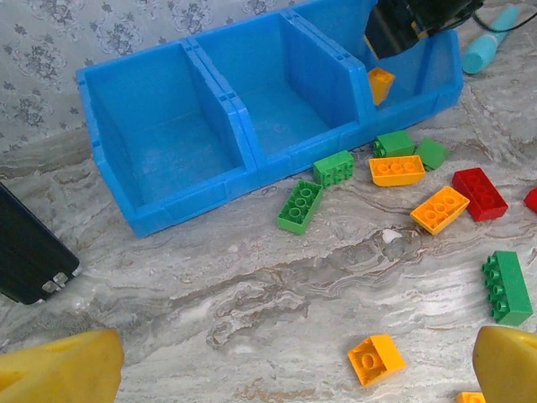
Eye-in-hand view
**Question:** Without moving the gripper, would the black case near (38, 265) need to be moved left to get in line with it?
**Answer:** nope

**Question:** State whether the fingertips appear to the right or left of the red lego near (487, 205) in the image.
**Answer:** left

